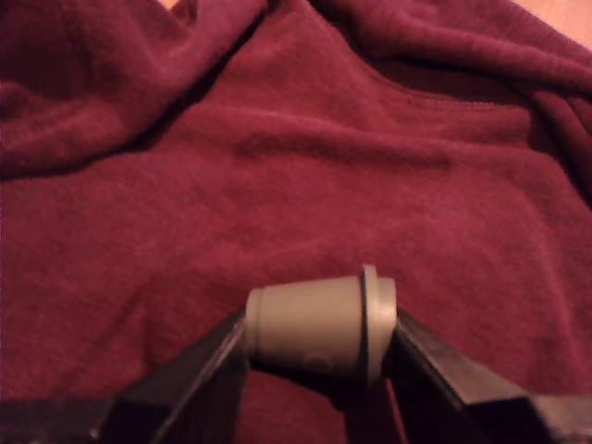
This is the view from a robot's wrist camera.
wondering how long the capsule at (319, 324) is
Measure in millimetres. about 42mm
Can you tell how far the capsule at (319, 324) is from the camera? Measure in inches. about 4in
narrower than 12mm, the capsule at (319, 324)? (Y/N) N
